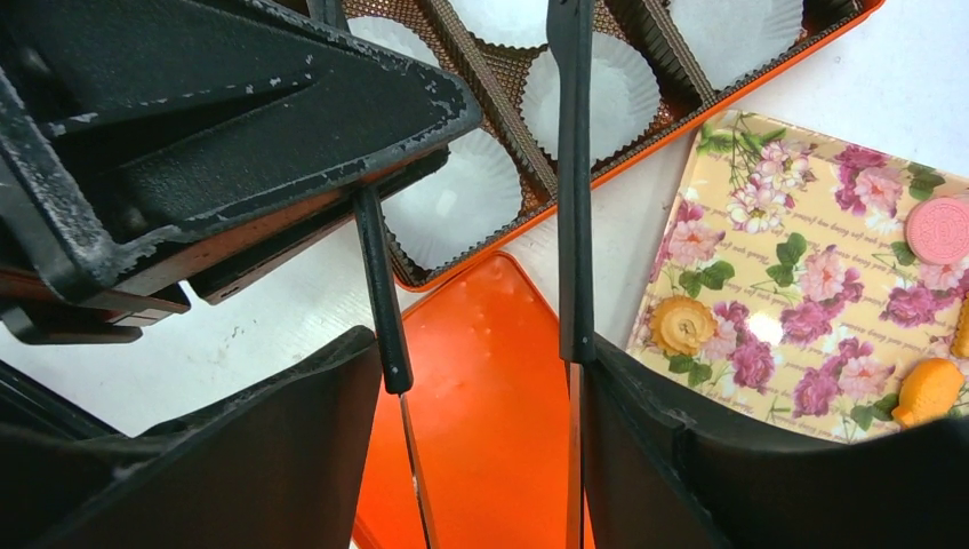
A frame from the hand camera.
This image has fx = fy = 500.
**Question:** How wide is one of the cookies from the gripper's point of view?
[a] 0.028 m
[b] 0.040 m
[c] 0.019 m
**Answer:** b

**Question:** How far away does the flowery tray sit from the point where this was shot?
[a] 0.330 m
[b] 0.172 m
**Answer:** a

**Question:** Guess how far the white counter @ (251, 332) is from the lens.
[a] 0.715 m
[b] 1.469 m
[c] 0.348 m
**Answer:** c

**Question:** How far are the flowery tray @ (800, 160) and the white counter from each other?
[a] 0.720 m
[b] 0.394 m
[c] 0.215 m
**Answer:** b

